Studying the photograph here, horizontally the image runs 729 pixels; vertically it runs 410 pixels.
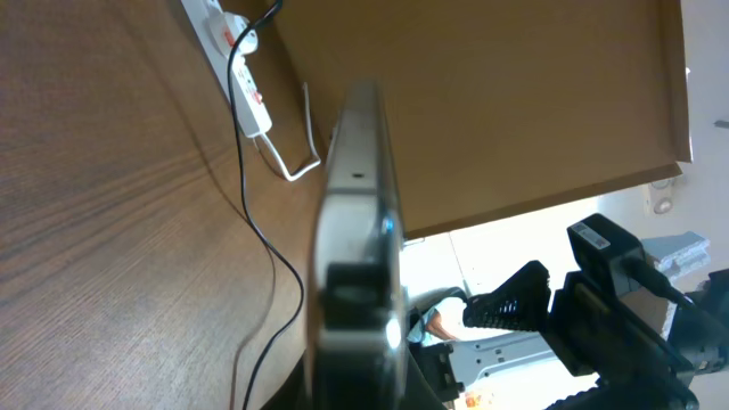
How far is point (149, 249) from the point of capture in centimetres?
28.6

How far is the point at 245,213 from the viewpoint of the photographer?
443 millimetres

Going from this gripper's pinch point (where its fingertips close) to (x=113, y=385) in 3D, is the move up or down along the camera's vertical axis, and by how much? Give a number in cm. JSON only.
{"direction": "down", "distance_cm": 7.7}

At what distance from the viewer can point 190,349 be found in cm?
29.4

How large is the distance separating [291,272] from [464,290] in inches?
87.00

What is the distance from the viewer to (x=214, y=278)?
35.0cm

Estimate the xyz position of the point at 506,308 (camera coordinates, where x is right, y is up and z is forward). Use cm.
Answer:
(11.8, -8.6, 30.9)

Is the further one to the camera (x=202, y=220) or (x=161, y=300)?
(x=202, y=220)

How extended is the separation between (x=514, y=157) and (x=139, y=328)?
82.3 cm

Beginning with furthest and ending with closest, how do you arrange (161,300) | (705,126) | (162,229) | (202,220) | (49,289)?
(705,126) → (202,220) → (162,229) → (161,300) → (49,289)

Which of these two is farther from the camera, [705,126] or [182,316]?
[705,126]

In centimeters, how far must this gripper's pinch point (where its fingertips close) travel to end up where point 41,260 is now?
21.5

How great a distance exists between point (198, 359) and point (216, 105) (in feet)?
0.983

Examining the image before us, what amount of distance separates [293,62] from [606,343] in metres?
0.793

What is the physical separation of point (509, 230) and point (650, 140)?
1.745 m

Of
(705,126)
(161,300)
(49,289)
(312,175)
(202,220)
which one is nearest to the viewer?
(49,289)

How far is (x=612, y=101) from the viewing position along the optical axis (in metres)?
0.803

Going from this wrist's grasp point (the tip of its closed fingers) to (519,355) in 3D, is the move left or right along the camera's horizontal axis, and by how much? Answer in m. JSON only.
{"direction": "right", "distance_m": 0.201}

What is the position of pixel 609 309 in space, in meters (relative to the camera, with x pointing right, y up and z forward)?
(0.167, -0.071, 0.250)

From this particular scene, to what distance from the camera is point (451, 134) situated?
2.837 feet

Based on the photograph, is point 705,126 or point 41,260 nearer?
point 41,260

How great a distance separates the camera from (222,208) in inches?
15.70

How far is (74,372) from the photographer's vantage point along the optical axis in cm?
20.7

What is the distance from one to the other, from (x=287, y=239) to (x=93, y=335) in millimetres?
318

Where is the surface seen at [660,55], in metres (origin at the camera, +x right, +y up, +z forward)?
(0.613, 0.313, 0.761)

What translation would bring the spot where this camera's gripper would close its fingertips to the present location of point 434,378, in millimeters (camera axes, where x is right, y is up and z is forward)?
(92, -194, 389)

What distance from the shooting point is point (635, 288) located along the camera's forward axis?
234mm
